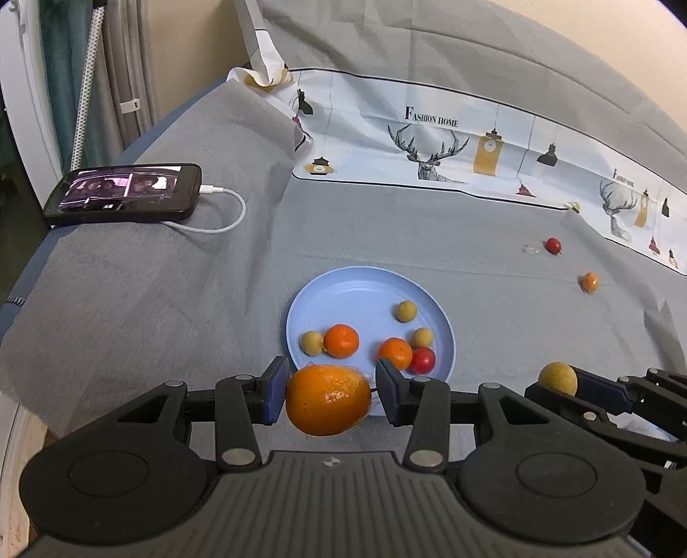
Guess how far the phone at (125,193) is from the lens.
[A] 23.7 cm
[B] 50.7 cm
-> A
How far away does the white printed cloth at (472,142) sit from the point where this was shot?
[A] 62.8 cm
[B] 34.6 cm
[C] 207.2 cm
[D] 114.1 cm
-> A
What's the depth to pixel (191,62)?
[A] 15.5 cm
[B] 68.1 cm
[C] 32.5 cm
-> B
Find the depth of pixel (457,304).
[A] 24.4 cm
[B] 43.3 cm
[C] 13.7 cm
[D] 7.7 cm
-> B
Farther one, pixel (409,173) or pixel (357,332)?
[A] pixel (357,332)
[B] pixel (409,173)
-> B
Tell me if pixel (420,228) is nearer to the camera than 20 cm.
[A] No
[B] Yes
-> A
